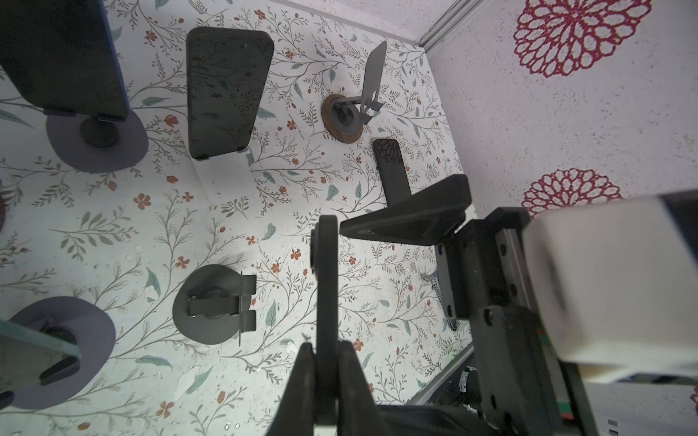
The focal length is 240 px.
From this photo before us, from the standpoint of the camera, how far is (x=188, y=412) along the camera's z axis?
0.263m

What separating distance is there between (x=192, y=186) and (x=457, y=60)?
0.757 meters

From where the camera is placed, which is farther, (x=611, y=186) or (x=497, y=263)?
(x=611, y=186)

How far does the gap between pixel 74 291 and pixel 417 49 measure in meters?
0.837

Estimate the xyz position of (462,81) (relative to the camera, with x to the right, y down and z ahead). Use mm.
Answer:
(380, -356, 686)

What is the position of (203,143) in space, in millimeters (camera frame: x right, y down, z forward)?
(-138, -76, 271)

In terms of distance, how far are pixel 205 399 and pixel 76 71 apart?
315 millimetres

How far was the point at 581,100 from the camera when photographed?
0.511m

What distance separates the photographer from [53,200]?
0.243 m

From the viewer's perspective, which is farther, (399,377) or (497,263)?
(399,377)

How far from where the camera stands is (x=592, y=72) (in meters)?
0.493

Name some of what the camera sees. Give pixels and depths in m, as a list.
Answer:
- phone (326, 264): 0.090 m

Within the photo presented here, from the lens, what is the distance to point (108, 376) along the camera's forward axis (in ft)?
0.779

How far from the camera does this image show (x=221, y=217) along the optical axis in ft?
1.057

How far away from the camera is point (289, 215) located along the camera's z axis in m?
0.372

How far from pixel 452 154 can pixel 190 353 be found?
2.264 ft

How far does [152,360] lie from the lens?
0.256 meters

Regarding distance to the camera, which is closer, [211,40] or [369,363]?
[211,40]
